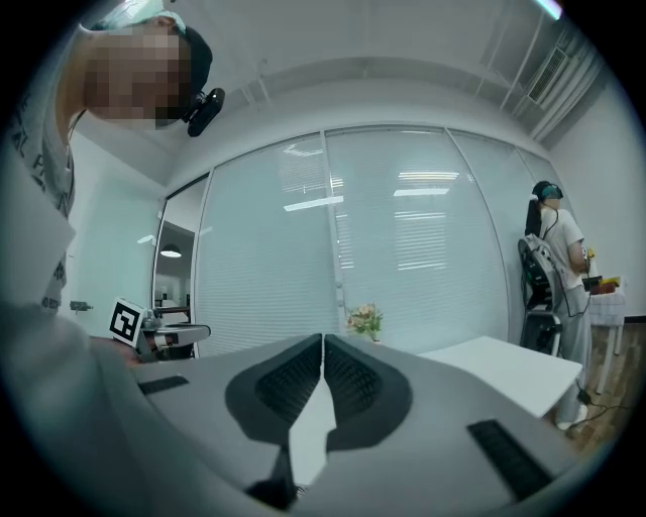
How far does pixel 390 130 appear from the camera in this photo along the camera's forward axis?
0.95 metres

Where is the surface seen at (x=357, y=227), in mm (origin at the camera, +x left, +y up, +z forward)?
(-186, 172, 843)

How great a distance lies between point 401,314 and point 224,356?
0.82 m

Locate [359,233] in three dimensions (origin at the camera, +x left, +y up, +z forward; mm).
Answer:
(-195, 136, 833)

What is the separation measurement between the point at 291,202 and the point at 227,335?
3.207 feet

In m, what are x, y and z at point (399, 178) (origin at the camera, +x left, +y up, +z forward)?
(-0.477, 0.514, 0.858)

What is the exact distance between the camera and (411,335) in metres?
0.68

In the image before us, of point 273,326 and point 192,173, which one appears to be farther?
point 192,173

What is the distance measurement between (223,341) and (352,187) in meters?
1.32

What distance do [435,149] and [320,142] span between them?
89.2 centimetres

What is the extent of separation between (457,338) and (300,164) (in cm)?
150.1

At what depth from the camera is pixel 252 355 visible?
0.07 metres

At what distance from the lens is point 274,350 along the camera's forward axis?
0.255ft

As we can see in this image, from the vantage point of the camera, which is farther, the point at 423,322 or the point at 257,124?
the point at 257,124

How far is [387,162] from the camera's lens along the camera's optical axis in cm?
89.7

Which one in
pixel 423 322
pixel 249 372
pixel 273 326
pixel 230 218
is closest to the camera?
pixel 249 372

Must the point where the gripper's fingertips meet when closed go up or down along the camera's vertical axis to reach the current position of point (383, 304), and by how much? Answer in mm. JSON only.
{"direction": "down", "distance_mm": 186}

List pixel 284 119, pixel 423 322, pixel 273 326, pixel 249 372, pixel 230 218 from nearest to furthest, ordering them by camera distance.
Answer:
pixel 249 372, pixel 423 322, pixel 273 326, pixel 230 218, pixel 284 119

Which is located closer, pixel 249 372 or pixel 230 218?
pixel 249 372

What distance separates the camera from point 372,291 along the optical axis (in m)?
0.76

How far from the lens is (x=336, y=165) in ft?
3.13

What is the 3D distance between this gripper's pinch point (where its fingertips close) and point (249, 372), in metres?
0.06

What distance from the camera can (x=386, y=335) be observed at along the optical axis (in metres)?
0.70

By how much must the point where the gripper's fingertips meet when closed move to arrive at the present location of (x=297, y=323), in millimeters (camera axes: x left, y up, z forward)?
(146, -309, 688)

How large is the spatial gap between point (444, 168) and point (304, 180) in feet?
3.28

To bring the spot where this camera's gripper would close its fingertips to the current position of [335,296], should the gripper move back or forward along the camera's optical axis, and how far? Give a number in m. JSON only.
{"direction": "forward", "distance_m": 0.688}

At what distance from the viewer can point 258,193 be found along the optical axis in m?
1.01
